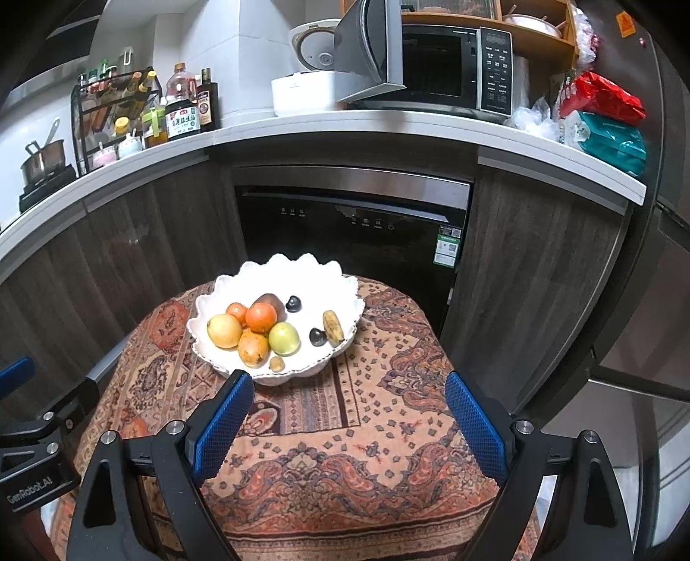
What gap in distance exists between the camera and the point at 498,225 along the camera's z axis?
42.2 centimetres

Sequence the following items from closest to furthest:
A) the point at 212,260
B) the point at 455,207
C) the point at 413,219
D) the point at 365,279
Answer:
the point at 455,207 < the point at 413,219 < the point at 365,279 < the point at 212,260

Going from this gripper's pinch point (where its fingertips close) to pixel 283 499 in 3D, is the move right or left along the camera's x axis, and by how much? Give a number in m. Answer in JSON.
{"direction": "left", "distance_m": 0.075}

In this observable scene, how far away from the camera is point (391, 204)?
50.5 centimetres

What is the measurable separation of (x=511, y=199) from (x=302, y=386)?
18.25 inches

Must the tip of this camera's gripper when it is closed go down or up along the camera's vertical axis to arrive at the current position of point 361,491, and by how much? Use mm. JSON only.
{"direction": "down", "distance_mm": 181}

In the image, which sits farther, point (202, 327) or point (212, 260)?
point (212, 260)

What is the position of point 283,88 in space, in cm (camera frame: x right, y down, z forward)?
(-20.6, -66.6, 63.6)

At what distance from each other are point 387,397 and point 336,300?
7.58 inches

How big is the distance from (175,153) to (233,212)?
26.4cm

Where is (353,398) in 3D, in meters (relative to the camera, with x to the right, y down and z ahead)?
(0.008, 0.138, 0.346)

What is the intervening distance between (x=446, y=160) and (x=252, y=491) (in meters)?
0.57

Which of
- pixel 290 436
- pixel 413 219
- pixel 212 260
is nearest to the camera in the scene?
pixel 290 436

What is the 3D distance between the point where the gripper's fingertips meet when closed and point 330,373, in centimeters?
26.4

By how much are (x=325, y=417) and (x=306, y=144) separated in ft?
1.69

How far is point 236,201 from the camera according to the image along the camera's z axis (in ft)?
2.21

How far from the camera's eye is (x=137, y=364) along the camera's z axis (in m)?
0.37

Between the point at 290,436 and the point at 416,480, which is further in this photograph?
the point at 290,436

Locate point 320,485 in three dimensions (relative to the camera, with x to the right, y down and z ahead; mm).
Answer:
(-32, 214, 248)

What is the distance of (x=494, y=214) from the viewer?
0.41m

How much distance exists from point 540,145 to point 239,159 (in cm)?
66.7

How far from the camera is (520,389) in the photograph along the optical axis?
2.016 feet

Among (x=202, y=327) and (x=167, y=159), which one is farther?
(x=167, y=159)

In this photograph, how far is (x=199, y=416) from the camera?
74mm

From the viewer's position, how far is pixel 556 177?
1.026 ft

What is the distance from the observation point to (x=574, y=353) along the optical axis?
454mm

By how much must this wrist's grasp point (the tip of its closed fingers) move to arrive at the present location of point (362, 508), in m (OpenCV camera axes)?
(0.014, 0.194, 0.094)
